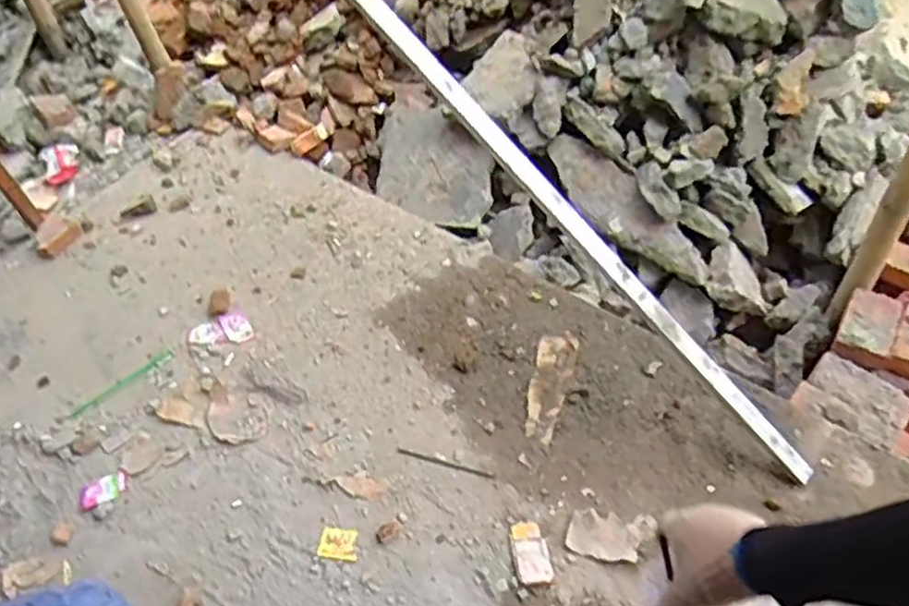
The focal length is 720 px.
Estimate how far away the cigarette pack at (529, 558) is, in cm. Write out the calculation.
Edges: (521, 521), (537, 587)
Physical span ≈ 13.1 cm
Apparent span = √((537 - 521)² + (587 - 521)²) = 68 px
Distance = focal length × physical span / apparent span = 720 × 13.1 / 68 = 138.7 cm
